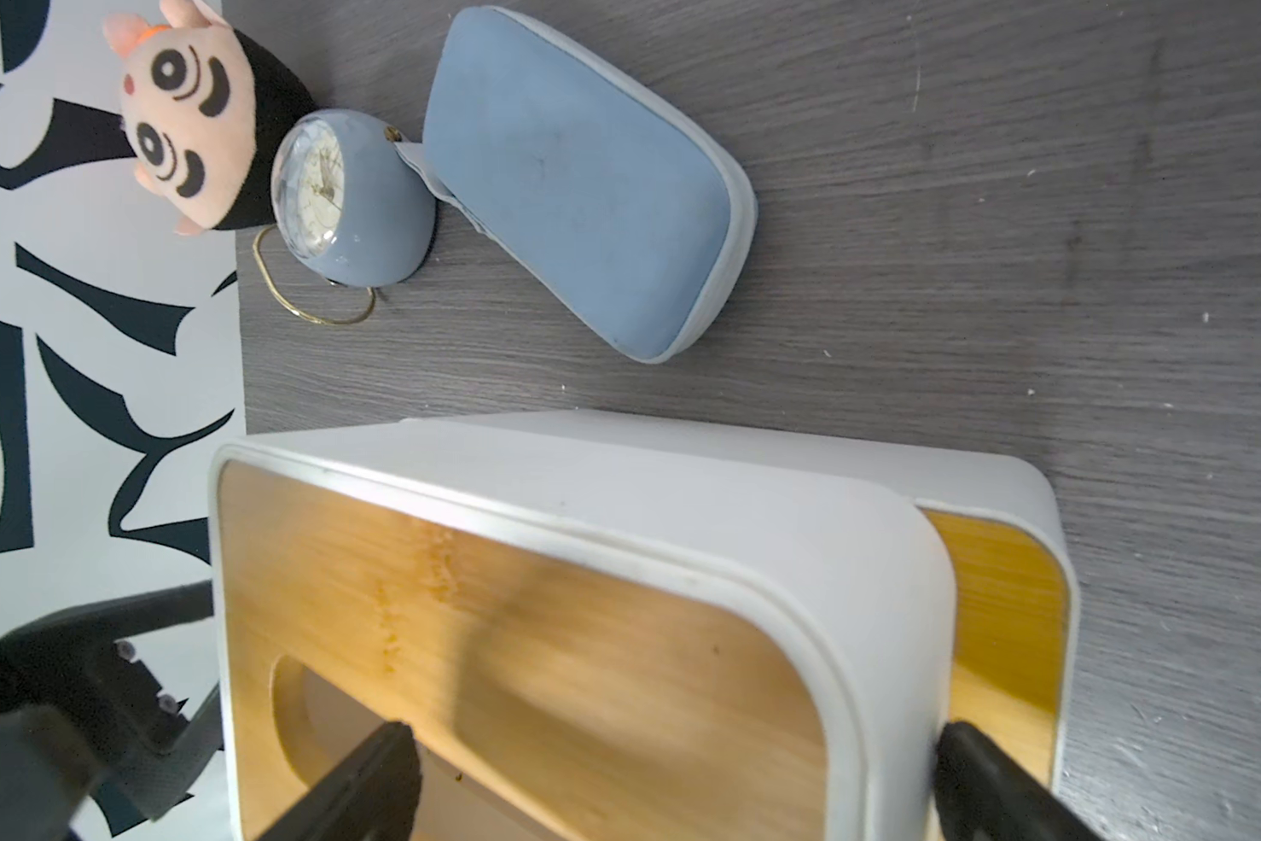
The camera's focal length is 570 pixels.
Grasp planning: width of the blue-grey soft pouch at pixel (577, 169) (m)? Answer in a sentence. The blue-grey soft pouch at pixel (577, 169) measures 0.087 metres across.
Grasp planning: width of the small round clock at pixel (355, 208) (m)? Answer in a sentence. The small round clock at pixel (355, 208) measures 0.081 metres across.
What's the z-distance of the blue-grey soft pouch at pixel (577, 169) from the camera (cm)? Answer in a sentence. Relative to the camera, the blue-grey soft pouch at pixel (577, 169) sits at a depth of 22.2 centimetres.
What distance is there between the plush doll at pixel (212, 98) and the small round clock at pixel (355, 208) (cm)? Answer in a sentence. A string stretched from the plush doll at pixel (212, 98) to the small round clock at pixel (355, 208) would measure 12.6 centimetres.
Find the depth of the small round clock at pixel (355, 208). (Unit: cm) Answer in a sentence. Seen from the camera, the small round clock at pixel (355, 208) lies at a depth of 29.5 centimetres.
